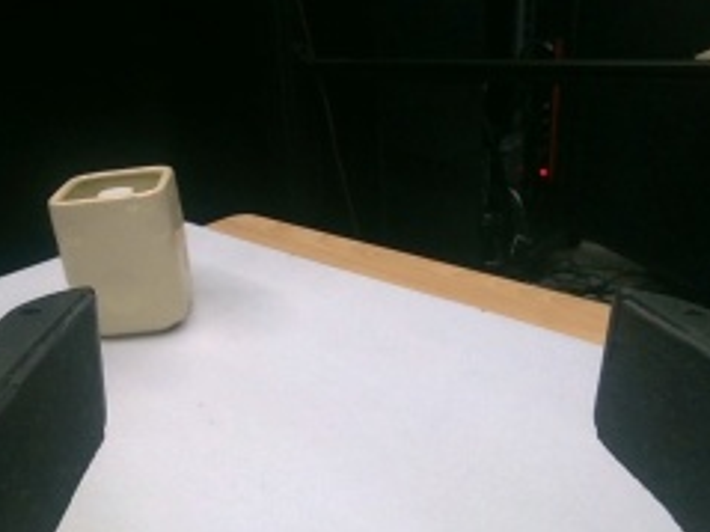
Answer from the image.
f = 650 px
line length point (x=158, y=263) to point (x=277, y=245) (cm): 25.0
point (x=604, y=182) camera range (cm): 212.2
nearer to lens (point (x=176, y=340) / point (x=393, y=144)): point (x=176, y=340)
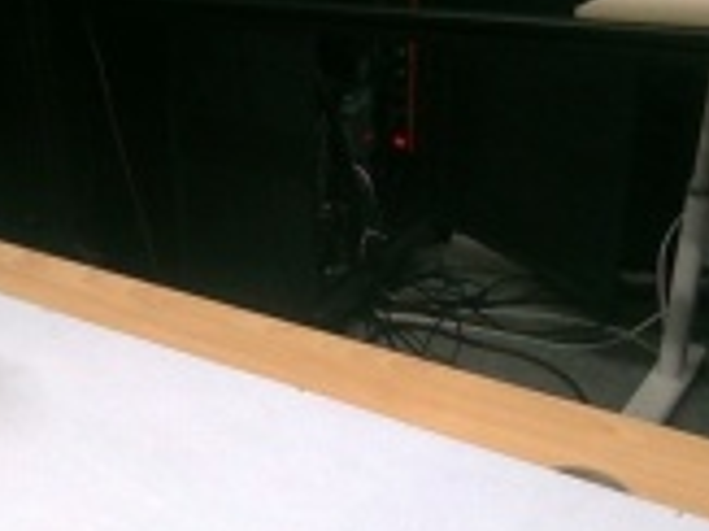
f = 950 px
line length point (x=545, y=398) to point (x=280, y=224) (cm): 129.7
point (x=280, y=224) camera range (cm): 183.1
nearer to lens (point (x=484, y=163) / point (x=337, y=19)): point (x=337, y=19)
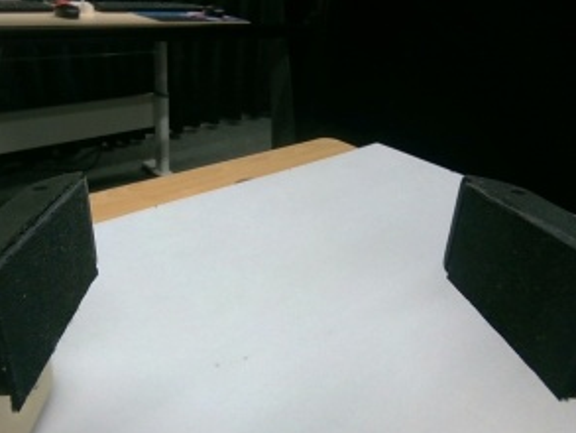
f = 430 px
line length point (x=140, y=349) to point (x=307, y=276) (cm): 15.4
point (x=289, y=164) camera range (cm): 62.8
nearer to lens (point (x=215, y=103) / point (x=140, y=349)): point (x=140, y=349)
